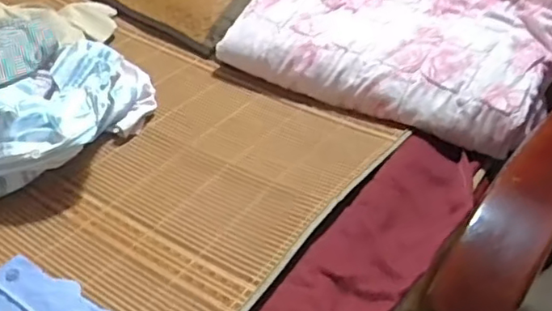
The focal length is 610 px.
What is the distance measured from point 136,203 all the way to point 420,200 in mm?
334

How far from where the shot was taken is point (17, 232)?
679mm

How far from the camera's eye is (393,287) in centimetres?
62.7

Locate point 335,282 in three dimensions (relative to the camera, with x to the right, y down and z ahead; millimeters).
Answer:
(62, 131, 633)

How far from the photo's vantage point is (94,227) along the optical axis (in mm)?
685

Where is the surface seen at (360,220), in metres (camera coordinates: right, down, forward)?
(0.095, 0.073, 0.687)

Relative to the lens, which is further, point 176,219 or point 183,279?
point 176,219

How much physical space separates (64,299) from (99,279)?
0.064m

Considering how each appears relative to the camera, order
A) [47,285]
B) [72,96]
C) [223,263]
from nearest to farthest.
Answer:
[47,285] → [223,263] → [72,96]

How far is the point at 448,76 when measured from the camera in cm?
80.4

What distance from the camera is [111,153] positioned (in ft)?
2.589

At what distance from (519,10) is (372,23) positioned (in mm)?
214

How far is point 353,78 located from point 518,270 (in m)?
0.390

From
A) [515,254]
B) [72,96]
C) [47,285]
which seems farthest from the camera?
[72,96]

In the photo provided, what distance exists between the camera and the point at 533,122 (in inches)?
30.50

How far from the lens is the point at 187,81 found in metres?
0.922

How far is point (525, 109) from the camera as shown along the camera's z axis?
76.3cm

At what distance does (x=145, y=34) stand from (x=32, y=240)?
1.538 feet

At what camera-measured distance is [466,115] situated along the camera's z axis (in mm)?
776

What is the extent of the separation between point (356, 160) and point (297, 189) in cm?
8.1

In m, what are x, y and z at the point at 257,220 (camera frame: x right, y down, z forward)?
(-0.021, 0.072, 0.681)

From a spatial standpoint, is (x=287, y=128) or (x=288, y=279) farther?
(x=287, y=128)

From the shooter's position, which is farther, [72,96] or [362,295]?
[72,96]
